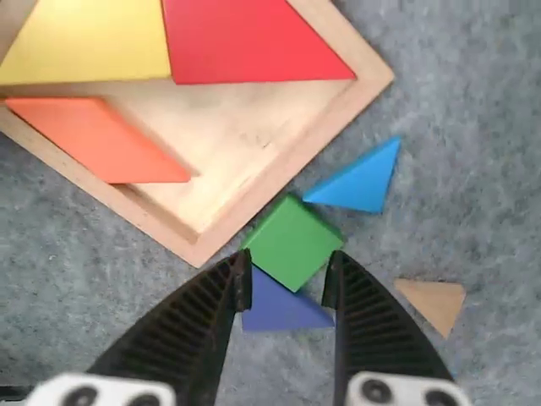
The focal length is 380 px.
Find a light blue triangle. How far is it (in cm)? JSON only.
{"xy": [358, 181], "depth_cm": 16.9}
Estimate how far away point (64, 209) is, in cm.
18.4
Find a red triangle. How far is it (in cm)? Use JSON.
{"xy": [246, 38], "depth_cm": 14.2}
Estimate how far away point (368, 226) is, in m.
0.186
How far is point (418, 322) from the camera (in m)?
0.212
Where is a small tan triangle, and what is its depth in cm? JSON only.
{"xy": [435, 301], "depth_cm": 20.2}
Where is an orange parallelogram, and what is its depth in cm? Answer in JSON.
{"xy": [97, 139], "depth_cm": 16.1}
